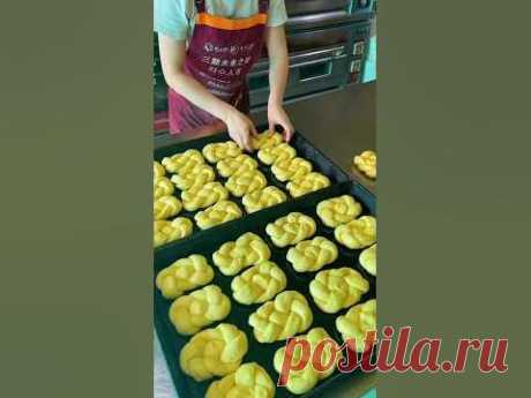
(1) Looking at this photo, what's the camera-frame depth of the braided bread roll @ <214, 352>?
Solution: 1.0 m
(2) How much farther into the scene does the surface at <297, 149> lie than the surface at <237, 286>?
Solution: 0.3 m
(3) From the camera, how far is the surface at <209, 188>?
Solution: 1.3 m
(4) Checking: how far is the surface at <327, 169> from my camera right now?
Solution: 1.4 m
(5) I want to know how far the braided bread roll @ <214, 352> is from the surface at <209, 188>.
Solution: 0.4 m
